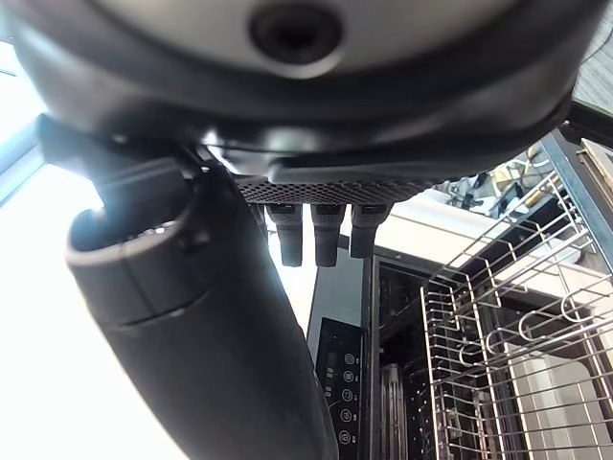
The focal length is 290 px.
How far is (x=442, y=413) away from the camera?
45.2cm

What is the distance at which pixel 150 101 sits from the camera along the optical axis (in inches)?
1.78

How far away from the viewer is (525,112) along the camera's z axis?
0.050 metres

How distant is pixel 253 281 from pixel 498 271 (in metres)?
0.524

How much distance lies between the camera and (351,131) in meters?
0.052

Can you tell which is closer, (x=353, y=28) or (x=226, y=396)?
(x=353, y=28)

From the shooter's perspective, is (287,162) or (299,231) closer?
(287,162)

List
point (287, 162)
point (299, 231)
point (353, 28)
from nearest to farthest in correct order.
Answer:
point (353, 28), point (287, 162), point (299, 231)

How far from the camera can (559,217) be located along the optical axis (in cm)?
37.6

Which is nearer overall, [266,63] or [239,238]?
[266,63]

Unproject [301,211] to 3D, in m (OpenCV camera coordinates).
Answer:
(-0.003, -0.016, 0.147)

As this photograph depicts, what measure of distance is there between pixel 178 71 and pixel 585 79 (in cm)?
141.7

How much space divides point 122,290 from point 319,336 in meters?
0.428

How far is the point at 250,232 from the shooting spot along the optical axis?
70 millimetres

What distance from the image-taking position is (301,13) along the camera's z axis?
1.49 inches

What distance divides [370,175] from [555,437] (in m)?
0.629

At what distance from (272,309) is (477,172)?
0.187 ft

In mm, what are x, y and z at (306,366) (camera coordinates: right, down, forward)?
(0, 38, 88)

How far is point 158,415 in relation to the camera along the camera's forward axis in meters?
0.066

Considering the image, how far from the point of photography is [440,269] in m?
0.594

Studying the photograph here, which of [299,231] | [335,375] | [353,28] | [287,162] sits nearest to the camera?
[353,28]

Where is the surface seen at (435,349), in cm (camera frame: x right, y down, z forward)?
(22.5, 18.5, 50.7)

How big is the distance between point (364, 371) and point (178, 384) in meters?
0.444
